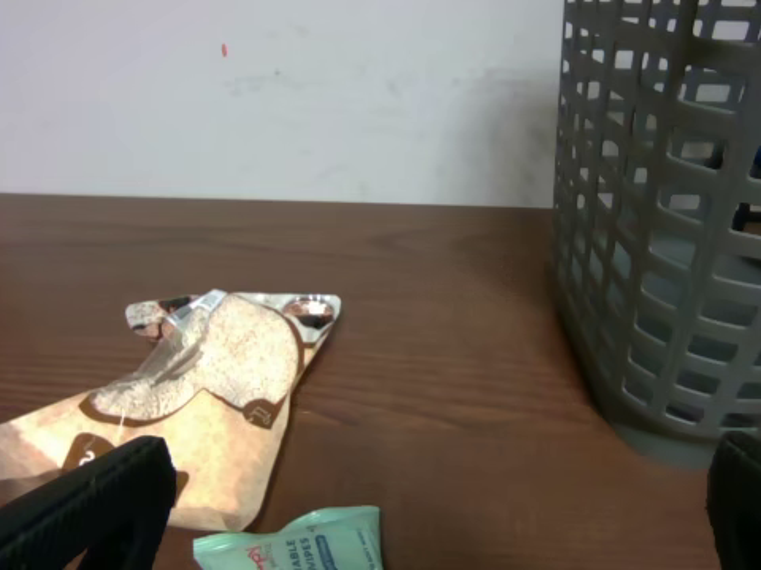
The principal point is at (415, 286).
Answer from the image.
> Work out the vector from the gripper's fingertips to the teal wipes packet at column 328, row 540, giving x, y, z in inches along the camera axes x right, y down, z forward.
(-1.5, 3.1, 5.1)
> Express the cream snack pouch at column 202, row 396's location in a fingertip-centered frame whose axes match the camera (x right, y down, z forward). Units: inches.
(-5.0, 1.3, 8.4)
